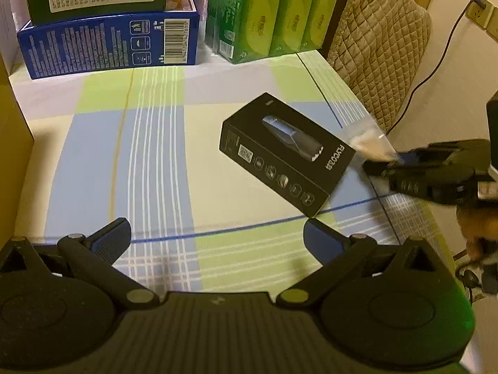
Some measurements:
**Question:** longest dimension the small black box located at [292, 154]
(in mm)
**Answer:** about 124 mm

**Question:** Tell me the distance from the viewpoint to the small black box located at [292, 154]. (in mm)
**Answer:** about 243 mm

